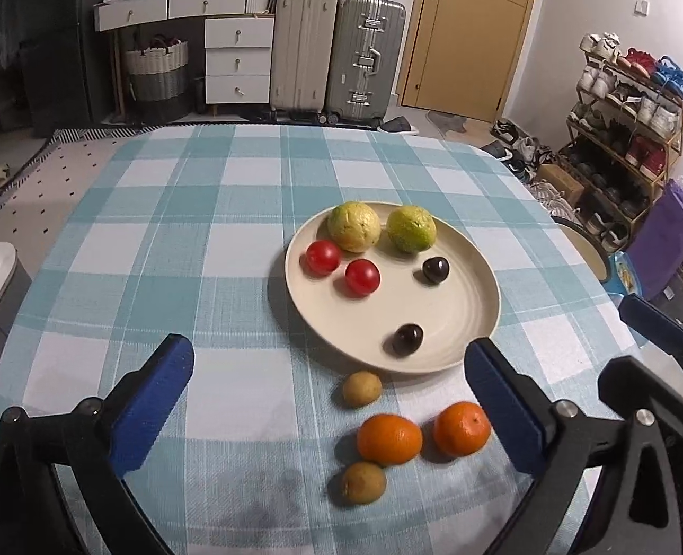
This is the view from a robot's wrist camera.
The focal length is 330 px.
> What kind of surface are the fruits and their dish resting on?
A table with a blue-green and white checked cloth
> Depth reading at the cream plate at pixel x=465, y=330? I need it in meters. Format: JSON
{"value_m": 0.287}
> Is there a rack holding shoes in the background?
Yes, a shoe rack stands against the wall on the right.
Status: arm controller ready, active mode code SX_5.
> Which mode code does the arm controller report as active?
SX_5
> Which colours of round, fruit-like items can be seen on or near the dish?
Red, black, yellow-green, orange and brown
> How far into the scene is the surface at x=224, y=402, counting from the camera? I need it in meters. Format: JSON
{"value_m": 0.218}
